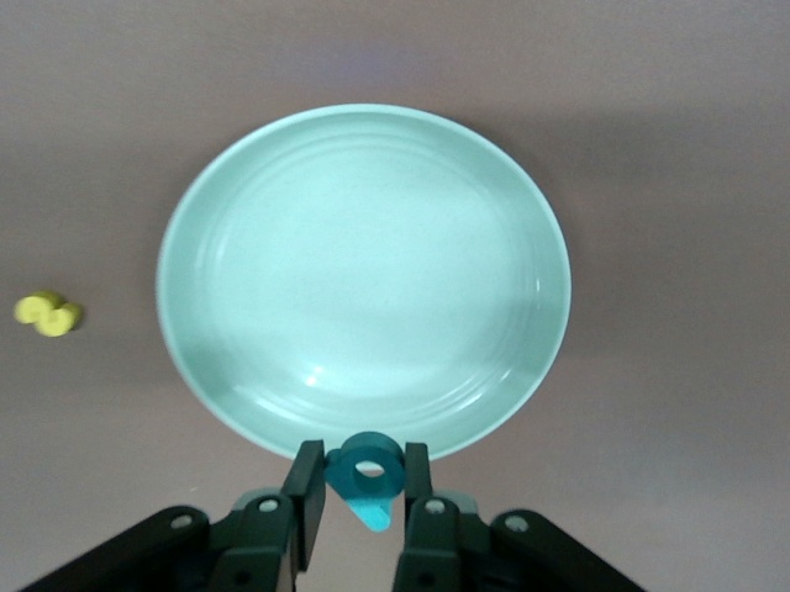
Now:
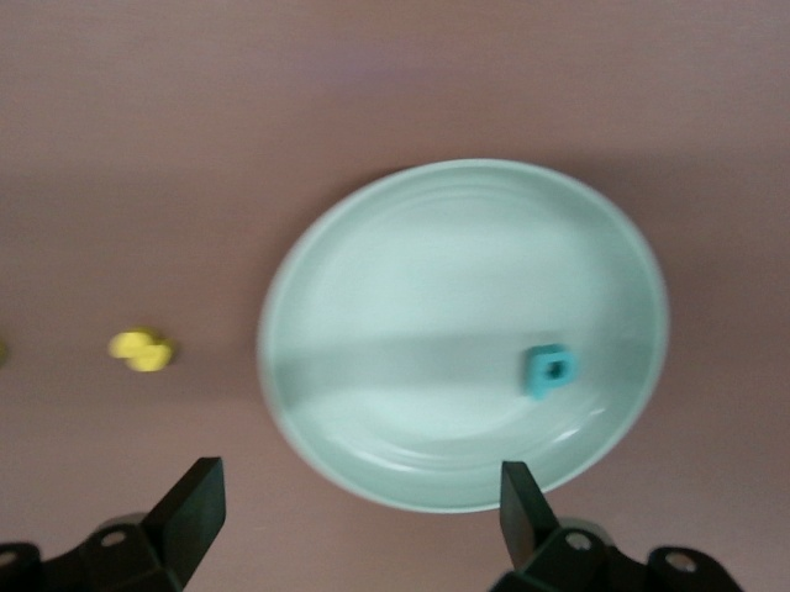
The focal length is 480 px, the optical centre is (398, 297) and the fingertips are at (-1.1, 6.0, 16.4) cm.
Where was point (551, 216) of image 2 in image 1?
[449, 169]
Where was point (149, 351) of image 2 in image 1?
[54, 315]
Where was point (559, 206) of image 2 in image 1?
[458, 155]
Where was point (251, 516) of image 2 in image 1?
[183, 477]
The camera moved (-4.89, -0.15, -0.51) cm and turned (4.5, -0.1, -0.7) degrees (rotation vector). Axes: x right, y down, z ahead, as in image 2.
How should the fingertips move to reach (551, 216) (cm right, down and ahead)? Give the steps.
Match in image 1: (449, 169)
Lens distortion: small
Corrected for the turn = (449, 169) rotated by (-4.5, 0.1, 0.7) degrees = (450, 209)
Parallax in x = 450 - 551 = -101 px
Pixels from centre = 450 - 398 = 52 px
Depth = (focal length * move right - pixels from centre * move ahead) / parallax = (480 * (-4.89) - 52 * (-0.51)) / (-101) = (-2347.2 - (-26.52)) / (-101) = -2320.68 / (-101) = 23.0 cm
Right of the camera = (x - centre x) * depth / focal length = (551 - 398) * 23.0 / 480 = 7.3 cm
Down from the camera = (y - centre y) * depth / focal length = (216 - 297) * 23.0 / 480 = -3.9 cm
From the fingertips = (right, down, depth) - fingertips = (7.3, -3.9, 23.0) - (-1.1, 6.0, 16.4) = (8.4, -9.9, 6.6) cm
Between the fingers? no
